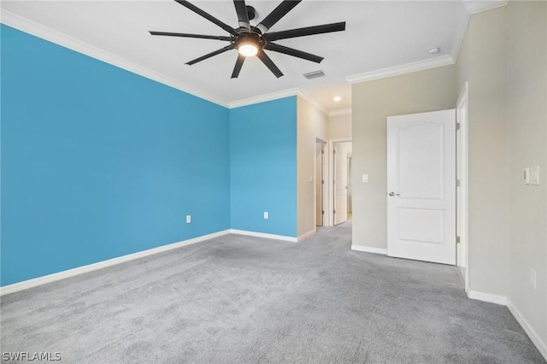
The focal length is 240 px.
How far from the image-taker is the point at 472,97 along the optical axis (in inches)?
90.1

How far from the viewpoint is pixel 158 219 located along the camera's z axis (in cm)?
379

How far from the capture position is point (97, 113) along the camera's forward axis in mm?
3066

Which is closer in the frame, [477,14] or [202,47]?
[477,14]

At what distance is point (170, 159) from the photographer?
13.1 feet

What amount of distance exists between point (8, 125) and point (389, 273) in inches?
174

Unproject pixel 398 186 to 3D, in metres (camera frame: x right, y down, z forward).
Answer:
(1.81, 0.07, 3.47)

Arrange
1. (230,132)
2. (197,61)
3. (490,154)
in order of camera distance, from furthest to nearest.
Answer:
(230,132) → (197,61) → (490,154)

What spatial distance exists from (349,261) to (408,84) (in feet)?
8.98

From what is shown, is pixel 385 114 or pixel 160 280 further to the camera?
pixel 385 114

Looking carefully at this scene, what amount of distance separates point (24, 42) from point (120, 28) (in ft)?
3.12

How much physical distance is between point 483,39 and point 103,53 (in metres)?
4.26

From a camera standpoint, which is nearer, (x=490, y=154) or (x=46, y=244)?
(x=490, y=154)

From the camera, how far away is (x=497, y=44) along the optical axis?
7.16 feet

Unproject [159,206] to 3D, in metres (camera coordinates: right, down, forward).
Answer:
(-1.81, 0.39, 3.81)

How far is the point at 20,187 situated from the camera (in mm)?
2465

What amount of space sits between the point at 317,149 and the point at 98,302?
4.99m

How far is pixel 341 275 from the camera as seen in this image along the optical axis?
287 cm

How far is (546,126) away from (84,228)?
173 inches

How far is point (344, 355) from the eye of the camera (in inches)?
60.8

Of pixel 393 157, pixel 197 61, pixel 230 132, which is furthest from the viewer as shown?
pixel 230 132

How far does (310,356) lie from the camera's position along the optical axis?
153 centimetres

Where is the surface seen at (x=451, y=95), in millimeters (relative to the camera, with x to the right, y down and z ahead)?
(2468, -1201, 3326)
